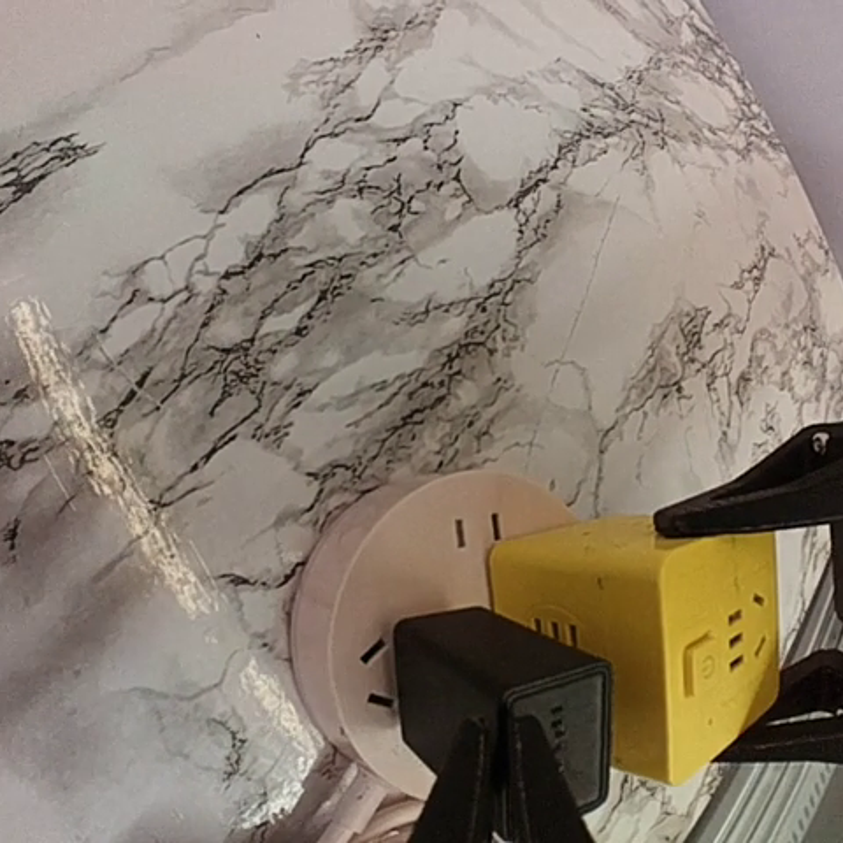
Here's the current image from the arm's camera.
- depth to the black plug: 10.6 centimeters
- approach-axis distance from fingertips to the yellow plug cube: 3.1 centimeters
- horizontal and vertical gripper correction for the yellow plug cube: Right: 3.9 centimeters and up: 0.1 centimeters
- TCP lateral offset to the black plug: Left: 0.5 centimeters
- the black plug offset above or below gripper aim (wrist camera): Up: 0.3 centimeters
